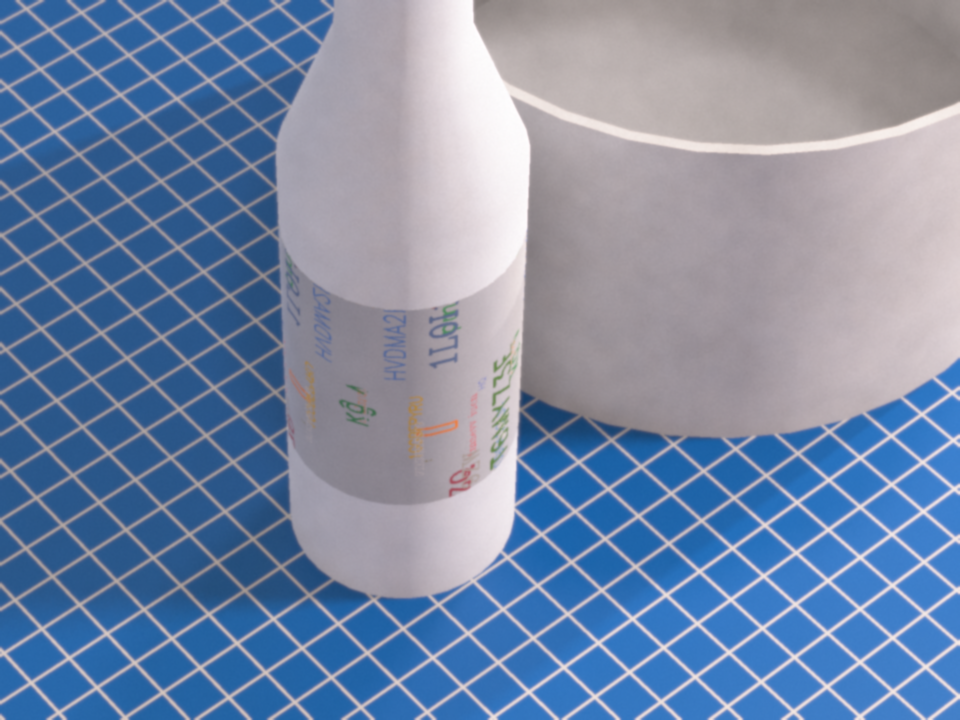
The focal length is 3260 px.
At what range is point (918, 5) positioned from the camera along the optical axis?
3.246 ft

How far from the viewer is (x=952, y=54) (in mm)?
985

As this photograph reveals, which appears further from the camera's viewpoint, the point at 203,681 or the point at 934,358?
the point at 934,358

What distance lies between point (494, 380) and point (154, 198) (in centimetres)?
18.1

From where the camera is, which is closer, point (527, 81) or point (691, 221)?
point (691, 221)

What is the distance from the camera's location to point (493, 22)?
0.991 meters

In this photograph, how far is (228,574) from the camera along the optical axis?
859mm

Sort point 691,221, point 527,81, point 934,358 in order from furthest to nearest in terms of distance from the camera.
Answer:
point 527,81
point 934,358
point 691,221

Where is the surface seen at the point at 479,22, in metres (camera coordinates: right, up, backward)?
(0.000, 0.103, -0.990)

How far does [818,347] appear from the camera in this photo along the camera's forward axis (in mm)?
867

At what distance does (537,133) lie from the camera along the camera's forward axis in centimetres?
81.9

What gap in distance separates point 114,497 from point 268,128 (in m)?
0.143

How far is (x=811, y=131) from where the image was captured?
0.963 meters

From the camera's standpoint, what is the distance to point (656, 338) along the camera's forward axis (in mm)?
862

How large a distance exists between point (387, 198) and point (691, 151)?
0.313ft

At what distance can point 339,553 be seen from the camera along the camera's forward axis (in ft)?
2.783

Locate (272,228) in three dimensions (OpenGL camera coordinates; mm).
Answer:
(-60, 38, -939)

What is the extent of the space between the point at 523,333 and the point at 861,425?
9.7cm

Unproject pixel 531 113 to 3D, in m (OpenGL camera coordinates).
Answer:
(0.013, 0.062, -0.814)

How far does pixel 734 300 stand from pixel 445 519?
9.5 centimetres

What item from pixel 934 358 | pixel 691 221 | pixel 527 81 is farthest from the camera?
pixel 527 81

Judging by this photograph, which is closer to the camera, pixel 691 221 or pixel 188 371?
pixel 691 221

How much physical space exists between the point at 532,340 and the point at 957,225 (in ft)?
0.388
